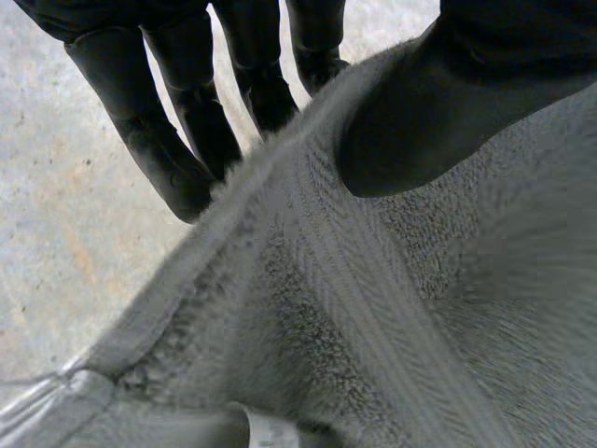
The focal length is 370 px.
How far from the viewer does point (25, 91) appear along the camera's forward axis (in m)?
0.649

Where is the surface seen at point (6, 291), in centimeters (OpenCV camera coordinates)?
(-46.6, 10.3, 57.8)

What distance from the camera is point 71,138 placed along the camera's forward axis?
63.7 cm

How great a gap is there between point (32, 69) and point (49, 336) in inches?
18.73

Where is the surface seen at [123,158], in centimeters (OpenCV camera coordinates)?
(-30.8, -12.1, 63.8)

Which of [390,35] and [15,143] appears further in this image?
[390,35]

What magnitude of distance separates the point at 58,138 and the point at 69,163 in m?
0.052

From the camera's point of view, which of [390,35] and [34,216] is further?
[390,35]

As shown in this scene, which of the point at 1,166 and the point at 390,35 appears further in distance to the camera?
the point at 390,35

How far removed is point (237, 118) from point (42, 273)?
16.28 inches

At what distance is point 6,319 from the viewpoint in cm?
56.9

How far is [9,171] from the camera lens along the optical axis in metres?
0.617

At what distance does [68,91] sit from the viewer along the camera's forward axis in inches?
25.77

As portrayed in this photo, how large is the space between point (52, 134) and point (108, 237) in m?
0.214

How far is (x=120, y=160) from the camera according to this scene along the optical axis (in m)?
0.637

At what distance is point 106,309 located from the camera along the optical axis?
23.02 inches

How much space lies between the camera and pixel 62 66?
2.179 ft

